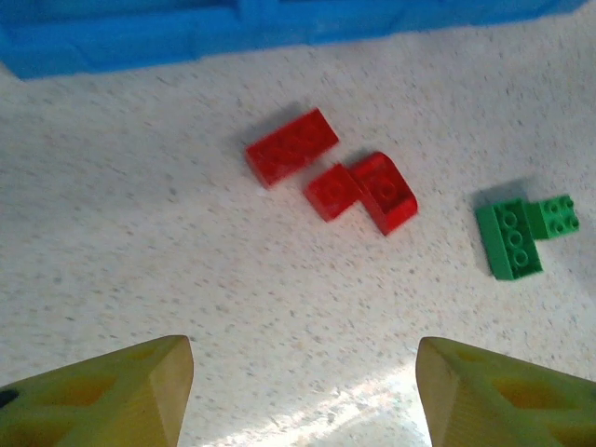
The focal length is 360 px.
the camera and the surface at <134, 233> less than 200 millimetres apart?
no

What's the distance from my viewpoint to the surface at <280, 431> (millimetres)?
~258 millimetres

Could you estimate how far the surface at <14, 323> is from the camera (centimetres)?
~23 centimetres

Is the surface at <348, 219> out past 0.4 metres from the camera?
no

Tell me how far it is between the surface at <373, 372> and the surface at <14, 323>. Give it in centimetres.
~25 centimetres

